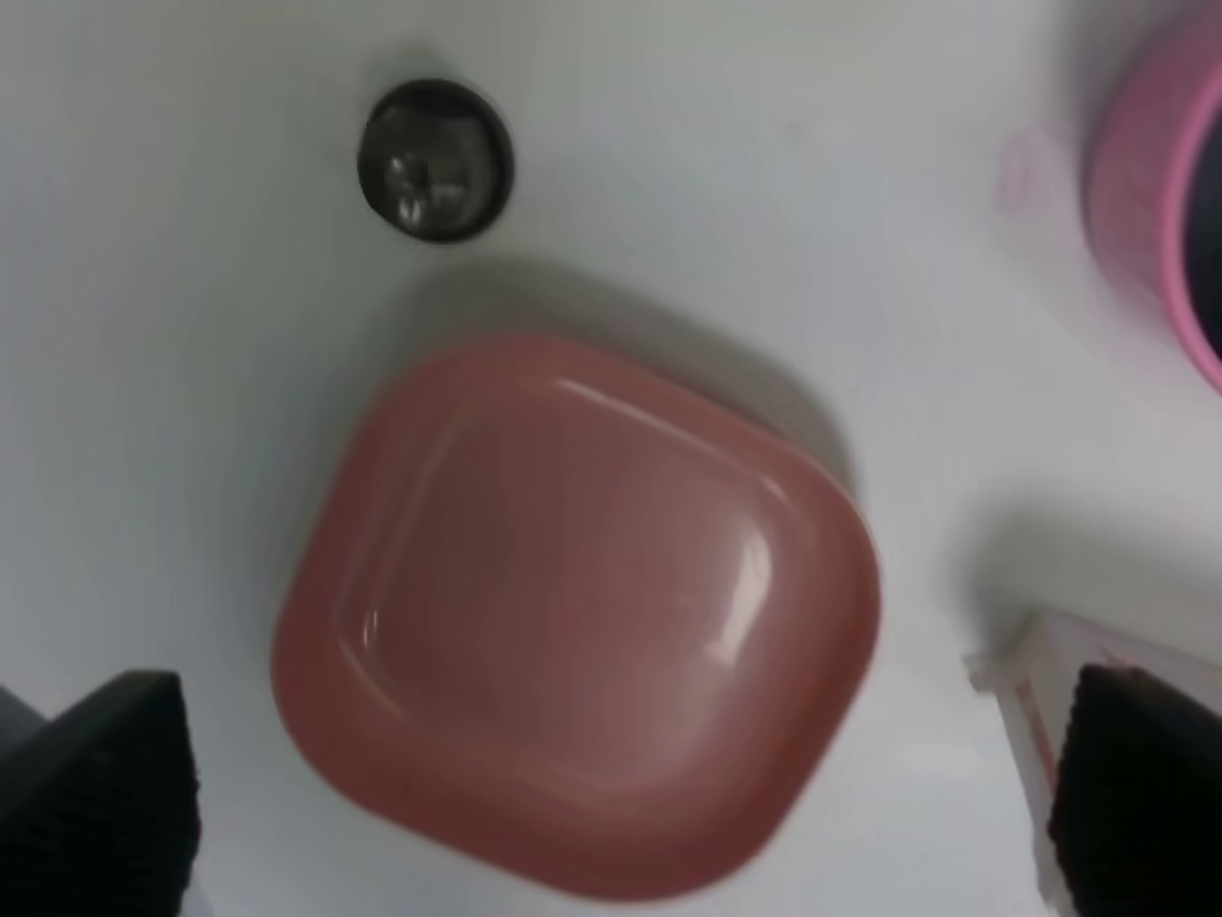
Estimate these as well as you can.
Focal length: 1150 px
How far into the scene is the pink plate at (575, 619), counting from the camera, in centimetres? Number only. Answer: 29.4
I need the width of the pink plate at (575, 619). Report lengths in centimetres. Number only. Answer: 13.5
